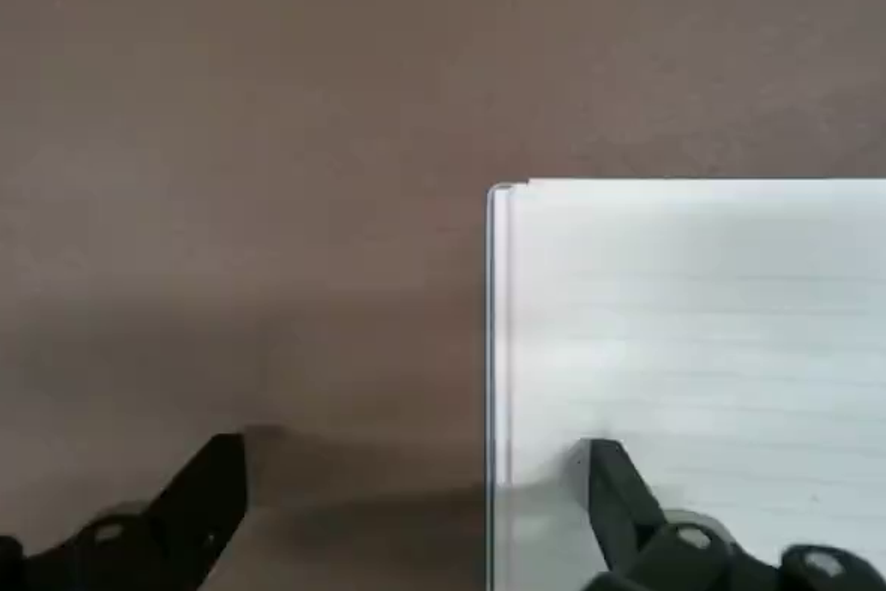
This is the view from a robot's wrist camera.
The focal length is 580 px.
how much up/down does the arm need to go, in the gripper frame, to face the notebook @ column 729, row 329 straight on
1. 0.03m down 2. 0.03m up
Answer: 2.
right shift needed to reach the notebook @ column 729, row 329?
1. Yes 2. No
Answer: 1.
